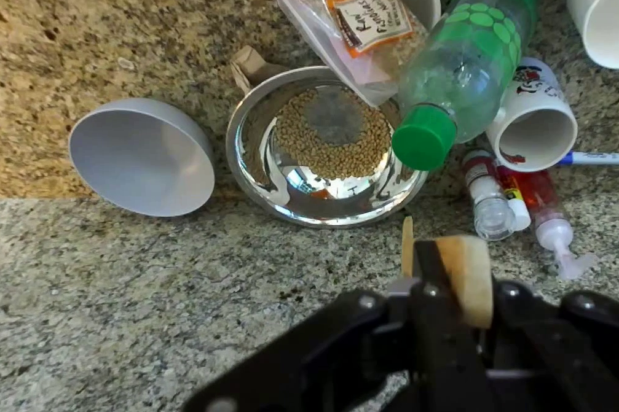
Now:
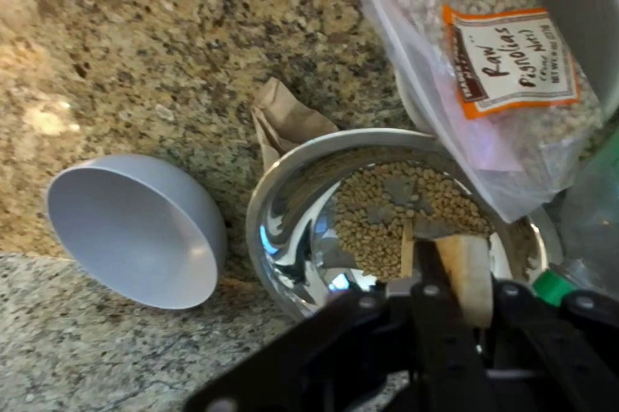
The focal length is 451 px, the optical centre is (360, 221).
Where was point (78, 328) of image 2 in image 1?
[72, 243]
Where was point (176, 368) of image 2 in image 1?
[163, 255]
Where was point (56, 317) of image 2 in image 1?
[49, 239]
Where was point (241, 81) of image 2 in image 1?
[188, 36]
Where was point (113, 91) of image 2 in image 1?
[80, 49]
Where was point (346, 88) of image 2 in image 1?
[267, 37]
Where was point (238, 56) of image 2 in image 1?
[184, 18]
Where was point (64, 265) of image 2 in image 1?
[35, 201]
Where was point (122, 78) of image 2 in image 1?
[88, 39]
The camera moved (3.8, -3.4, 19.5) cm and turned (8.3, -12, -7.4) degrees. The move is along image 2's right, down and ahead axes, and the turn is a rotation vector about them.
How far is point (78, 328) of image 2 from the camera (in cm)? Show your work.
In image 1: (72, 243)
Lens distortion: small
Without the rotation = (72, 243) rotated by (-8.3, 12, 7.4) degrees = (184, 275)
Disparity in x = 184 - 78 = 106 px
Pixels from centre = 184 - 360 = -176 px
Depth = (focal length * move right - pixels from centre * move ahead) / disparity = (451 * 3.8 - (-176) * 19.5) / 106 = (1713.8 - (-3432)) / 106 = 5145.8 / 106 = 48.5 cm
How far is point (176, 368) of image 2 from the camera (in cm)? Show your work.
In image 1: (163, 255)
Lens distortion: small
Without the rotation = (163, 255) rotated by (-8.3, 12, 7.4) degrees = (258, 299)
Disparity in x = 258 - 176 = 82 px
Pixels from centre = 258 - 360 = -102 px
Depth = (focal length * move right - pixels from centre * move ahead) / disparity = (451 * 3.8 - (-102) * 19.5) / 82 = (1713.8 - (-1989)) / 82 = 3702.8 / 82 = 45.2 cm
